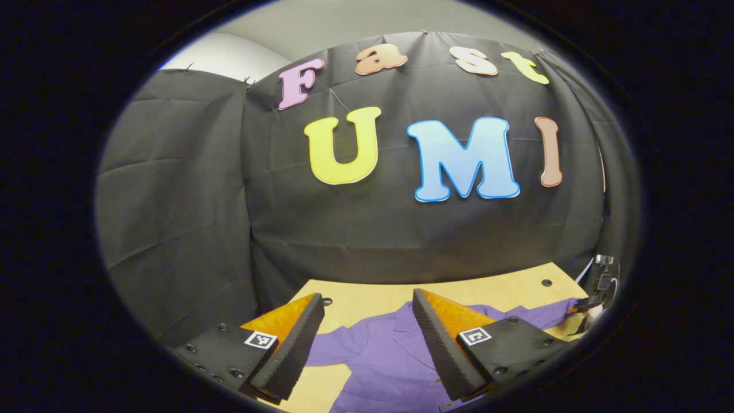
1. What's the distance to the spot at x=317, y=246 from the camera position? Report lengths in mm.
827
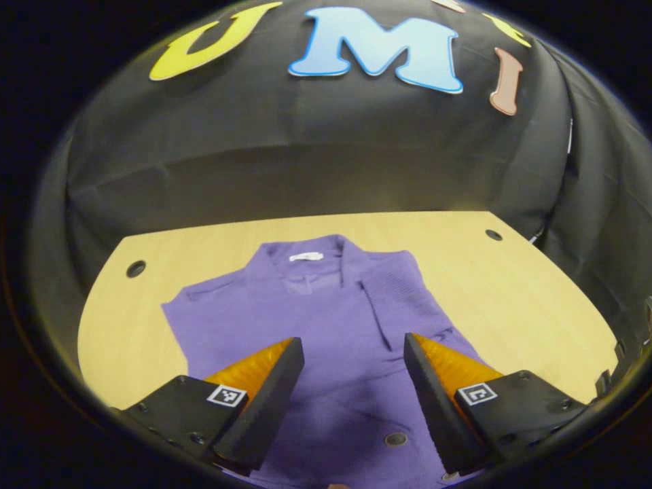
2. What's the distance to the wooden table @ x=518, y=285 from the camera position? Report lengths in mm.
292
